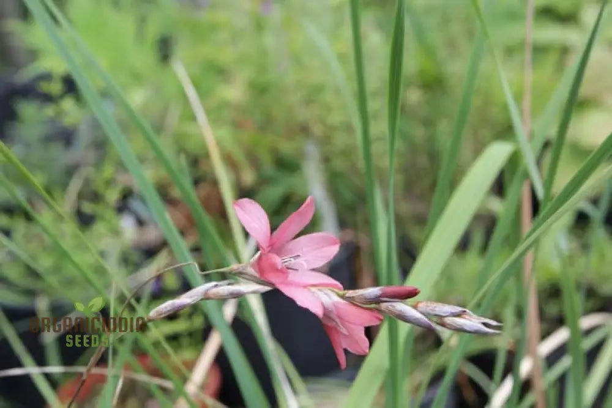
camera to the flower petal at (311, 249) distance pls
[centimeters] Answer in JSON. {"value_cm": 26.2}
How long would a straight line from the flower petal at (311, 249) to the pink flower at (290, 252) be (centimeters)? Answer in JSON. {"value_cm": 0.7}
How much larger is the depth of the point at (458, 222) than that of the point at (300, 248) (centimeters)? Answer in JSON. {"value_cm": 7.2}
